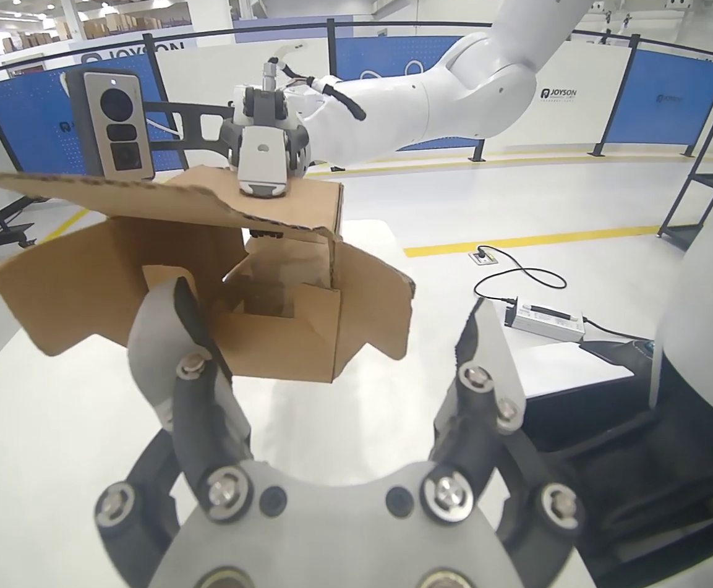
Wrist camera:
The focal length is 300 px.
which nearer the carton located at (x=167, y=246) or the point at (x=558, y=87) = carton located at (x=167, y=246)
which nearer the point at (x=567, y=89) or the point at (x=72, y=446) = point at (x=72, y=446)
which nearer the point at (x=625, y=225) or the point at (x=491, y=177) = point at (x=625, y=225)
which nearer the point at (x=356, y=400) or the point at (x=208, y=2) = point at (x=356, y=400)
